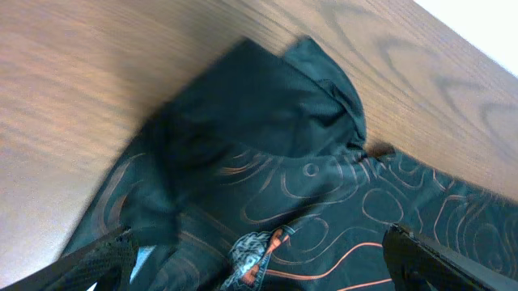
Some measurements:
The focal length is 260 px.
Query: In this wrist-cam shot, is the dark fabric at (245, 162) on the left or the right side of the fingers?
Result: left
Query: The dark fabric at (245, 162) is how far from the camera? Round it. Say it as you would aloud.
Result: twenty-five centimetres
